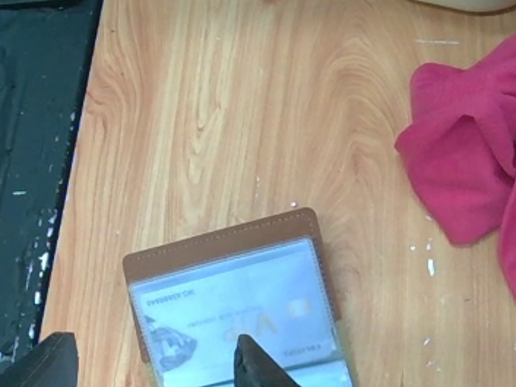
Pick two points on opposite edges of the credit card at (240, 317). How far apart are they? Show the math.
Real size: about 9.2 cm
Endpoints: (147, 342), (325, 296)
Size in pixels = sqrt((325 - 147)^2 + (342 - 296)^2) = 184 px
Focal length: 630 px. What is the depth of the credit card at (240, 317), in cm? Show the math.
Depth = focal length * real size / size in pixels = 630 * 9.2 / 184 = 31.5 cm
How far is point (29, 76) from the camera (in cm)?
42.0
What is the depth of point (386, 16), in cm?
36.4
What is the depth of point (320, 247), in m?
0.312
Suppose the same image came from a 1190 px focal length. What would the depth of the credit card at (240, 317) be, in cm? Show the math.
Depth = focal length * real size / size in pixels = 1190 * 9.2 / 184 = 59.5 cm
